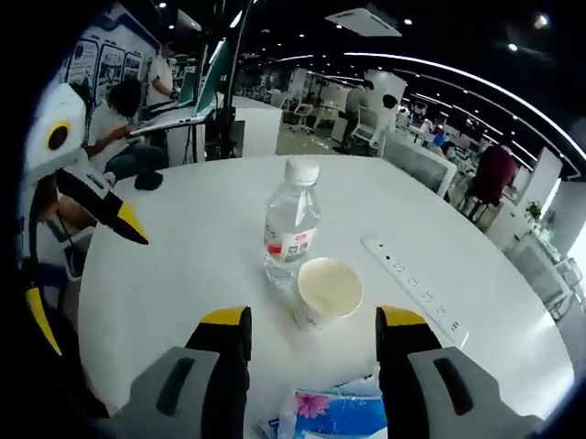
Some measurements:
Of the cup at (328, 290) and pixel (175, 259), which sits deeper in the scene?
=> pixel (175, 259)
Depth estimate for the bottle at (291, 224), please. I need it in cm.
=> 20.7
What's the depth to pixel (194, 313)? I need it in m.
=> 0.213
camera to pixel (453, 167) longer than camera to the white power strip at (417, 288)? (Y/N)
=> Y.
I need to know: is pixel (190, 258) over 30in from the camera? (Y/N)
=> N.
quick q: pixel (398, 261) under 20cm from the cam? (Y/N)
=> N.
